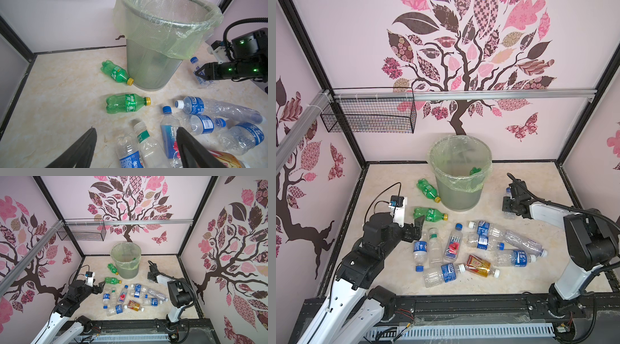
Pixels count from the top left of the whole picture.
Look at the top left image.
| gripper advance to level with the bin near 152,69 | 9.4 inches. |
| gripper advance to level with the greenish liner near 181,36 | 6.0 inches. |
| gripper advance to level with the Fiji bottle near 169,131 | 5.2 inches. |
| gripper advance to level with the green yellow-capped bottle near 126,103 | 7.5 inches. |
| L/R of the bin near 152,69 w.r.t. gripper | Right. |
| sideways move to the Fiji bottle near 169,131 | Right 4.3 inches. |
